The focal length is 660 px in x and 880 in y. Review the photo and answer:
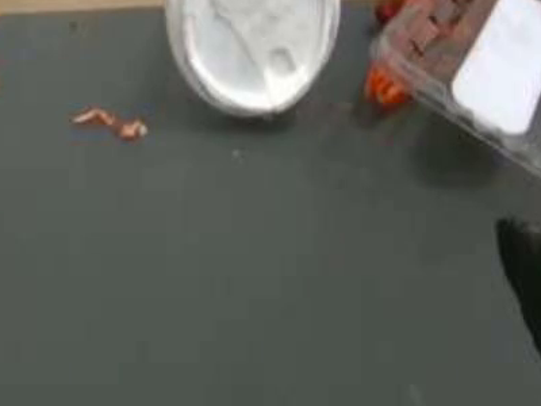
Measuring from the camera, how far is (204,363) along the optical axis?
22.6 cm

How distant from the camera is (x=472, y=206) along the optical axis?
0.982 ft

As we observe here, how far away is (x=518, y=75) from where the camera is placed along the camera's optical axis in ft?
1.07

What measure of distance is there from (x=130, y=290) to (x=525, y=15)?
24.3 centimetres

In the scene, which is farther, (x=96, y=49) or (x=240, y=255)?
(x=96, y=49)

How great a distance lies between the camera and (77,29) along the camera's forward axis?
0.47 meters

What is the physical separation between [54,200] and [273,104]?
0.374ft

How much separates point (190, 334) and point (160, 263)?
1.46 inches

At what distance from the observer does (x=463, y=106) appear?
0.29 metres

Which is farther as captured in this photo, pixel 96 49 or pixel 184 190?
pixel 96 49

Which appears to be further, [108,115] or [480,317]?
[108,115]

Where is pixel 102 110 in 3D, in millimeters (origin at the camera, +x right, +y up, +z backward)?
(-96, 40, -368)

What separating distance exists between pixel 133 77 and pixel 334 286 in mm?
196

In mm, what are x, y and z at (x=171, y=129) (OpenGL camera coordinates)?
(-54, 30, -351)

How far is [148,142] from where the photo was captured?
0.34 meters

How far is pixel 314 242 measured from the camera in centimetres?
27.8

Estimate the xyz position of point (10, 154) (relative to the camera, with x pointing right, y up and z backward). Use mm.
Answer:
(-136, 19, -329)

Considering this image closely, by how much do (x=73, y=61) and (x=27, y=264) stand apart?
183mm

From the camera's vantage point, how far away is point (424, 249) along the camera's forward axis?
0.908 ft

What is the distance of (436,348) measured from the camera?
235mm

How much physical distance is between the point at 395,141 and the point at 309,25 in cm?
6.1
